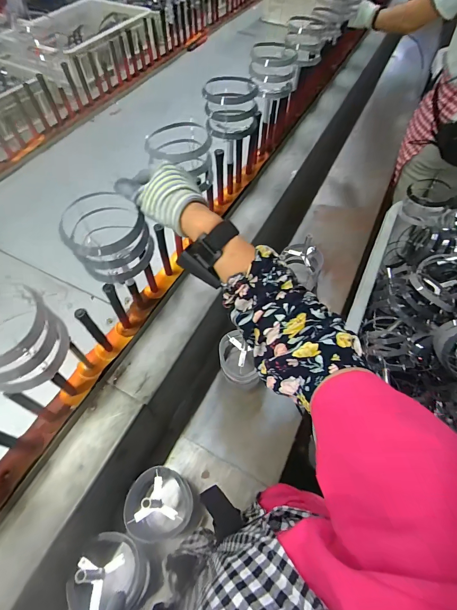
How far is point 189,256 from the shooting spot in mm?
404

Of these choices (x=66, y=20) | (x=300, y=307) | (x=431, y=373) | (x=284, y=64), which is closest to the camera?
(x=300, y=307)

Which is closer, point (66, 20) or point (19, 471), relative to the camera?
point (19, 471)

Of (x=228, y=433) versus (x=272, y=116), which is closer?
(x=228, y=433)

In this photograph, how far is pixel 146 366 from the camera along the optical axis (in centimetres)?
58.5

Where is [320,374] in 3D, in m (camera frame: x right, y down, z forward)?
(0.088, 0.066, 0.292)

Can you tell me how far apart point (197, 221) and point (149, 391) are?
0.344 m

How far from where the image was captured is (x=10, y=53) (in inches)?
46.77

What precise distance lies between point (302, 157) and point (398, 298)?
21.49 inches

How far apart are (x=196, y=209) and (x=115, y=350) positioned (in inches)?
13.51

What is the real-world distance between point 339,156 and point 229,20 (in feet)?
3.592

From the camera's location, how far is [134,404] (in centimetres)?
55.0

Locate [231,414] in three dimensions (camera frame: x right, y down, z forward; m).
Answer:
(0.008, 0.253, 0.709)

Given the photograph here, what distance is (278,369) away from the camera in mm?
342

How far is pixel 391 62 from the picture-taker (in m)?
1.995

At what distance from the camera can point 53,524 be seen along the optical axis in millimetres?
458

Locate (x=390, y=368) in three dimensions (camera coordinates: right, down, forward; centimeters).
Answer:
(37.0, 14.5, 69.6)

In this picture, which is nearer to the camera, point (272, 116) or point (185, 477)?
point (185, 477)

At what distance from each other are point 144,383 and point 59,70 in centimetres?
101.4

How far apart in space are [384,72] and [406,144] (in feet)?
3.892

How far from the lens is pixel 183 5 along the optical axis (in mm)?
1374

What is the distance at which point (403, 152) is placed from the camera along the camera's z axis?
1.306 meters

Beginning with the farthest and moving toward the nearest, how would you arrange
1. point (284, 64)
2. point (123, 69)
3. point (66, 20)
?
point (66, 20)
point (123, 69)
point (284, 64)
